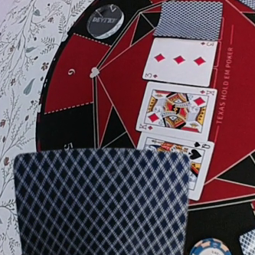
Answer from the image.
* **the face-down playing card at pixel (102, 232) or the point at (165, 78) nearer camera:** the face-down playing card at pixel (102, 232)
* **d_depth(the point at (30, 138), the point at (191, 8)):** 7 centimetres
* **the point at (240, 97) vs the point at (92, 231) depth delta:** 19 centimetres
* **the point at (23, 35) camera depth:** 48 centimetres
